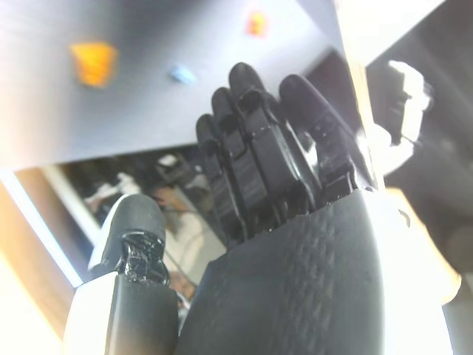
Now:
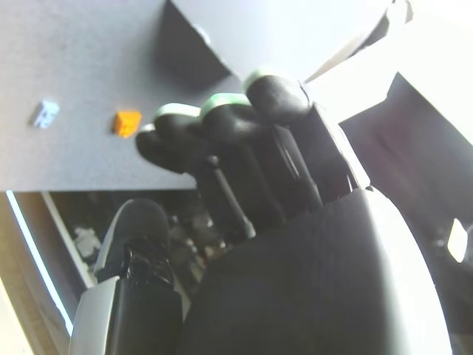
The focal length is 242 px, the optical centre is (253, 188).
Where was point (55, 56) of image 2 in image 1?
out of view
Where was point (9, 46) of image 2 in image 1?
out of view
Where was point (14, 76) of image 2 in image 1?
out of view
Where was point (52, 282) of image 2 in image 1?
[69, 259]
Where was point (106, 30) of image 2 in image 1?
out of view
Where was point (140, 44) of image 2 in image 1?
out of view
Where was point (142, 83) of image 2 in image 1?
out of view
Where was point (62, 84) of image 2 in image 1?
out of view
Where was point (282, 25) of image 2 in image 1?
out of view
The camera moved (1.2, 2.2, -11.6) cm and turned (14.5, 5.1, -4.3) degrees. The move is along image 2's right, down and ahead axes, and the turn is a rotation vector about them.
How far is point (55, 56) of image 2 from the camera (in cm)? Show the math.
Match in image 1: out of view, so can't triangulate
Depth by eye: about 24.0 cm
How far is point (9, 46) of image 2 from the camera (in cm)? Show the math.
Match in image 1: out of view, so can't triangulate
Depth by eye: about 20.8 cm
